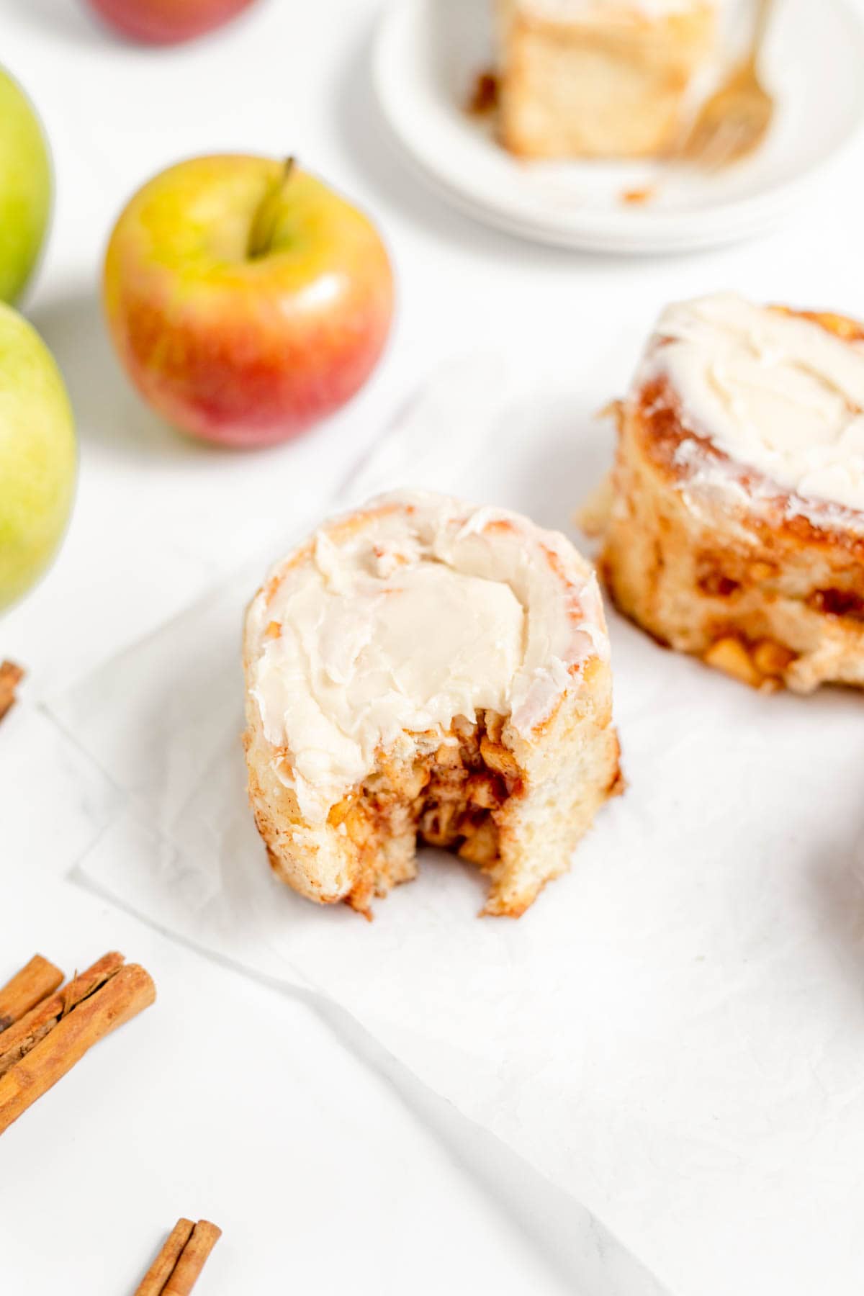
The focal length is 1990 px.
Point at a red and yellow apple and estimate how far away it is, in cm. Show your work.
Pixel: (246, 297)
Edges: (142, 188), (342, 403)
Apparent span = √((342 − 142)² + (403 − 188)²) = 294 px
True span ≈ 7.3 cm
Depth = focal length × true span / apparent span = 1990 × 7.3 / 294 = 49.4 cm
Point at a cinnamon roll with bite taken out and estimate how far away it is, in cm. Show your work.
Pixel: (426, 700)
Edges: (368, 910), (473, 510)
Apparent span = √((473 − 368)² + (910 − 510)²) = 414 px
True span ≈ 8.8 cm
Depth = focal length × true span / apparent span = 1990 × 8.8 / 414 = 42.3 cm
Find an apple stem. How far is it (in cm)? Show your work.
Pixel: (268, 214)
Edges: (251, 259), (289, 158)
Apparent span = √((289 − 251)² + (259 − 158)²) = 108 px
True span ≈ 2.7 cm
Depth = focal length × true span / apparent span = 1990 × 2.7 / 108 = 49.8 cm
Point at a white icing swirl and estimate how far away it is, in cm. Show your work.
Pixel: (413, 634)
Edges: (255, 701), (582, 561)
Apparent span = √((582 − 255)² + (701 − 561)²) = 356 px
True span ≈ 7.6 cm
Depth = focal length × true span / apparent span = 1990 × 7.6 / 356 = 42.5 cm
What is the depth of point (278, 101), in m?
0.62
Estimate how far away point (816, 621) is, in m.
0.45
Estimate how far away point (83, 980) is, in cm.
41.7
